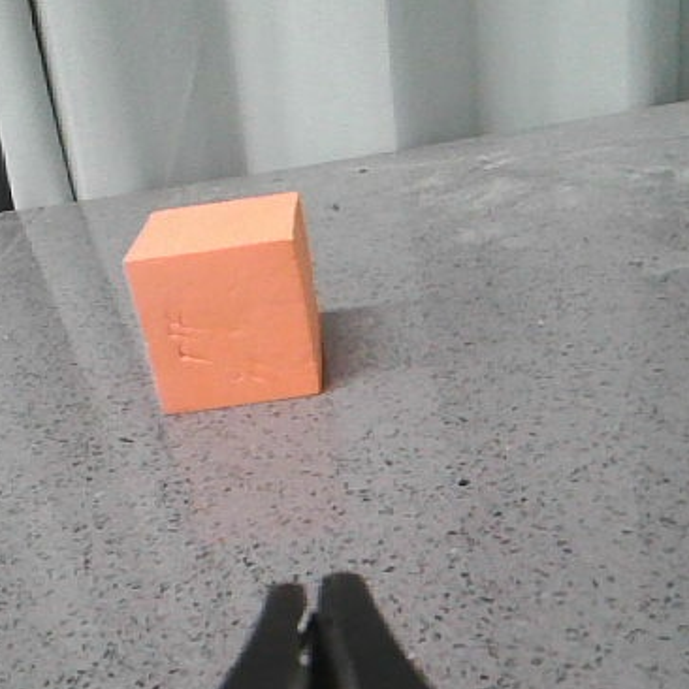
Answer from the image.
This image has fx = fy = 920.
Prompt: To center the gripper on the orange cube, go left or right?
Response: To grasp the orange cube, the jaws have to slide left.

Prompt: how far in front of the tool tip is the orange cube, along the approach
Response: The orange cube lies ahead of the gripper tips, along the gripper axis, by 0.216 m.

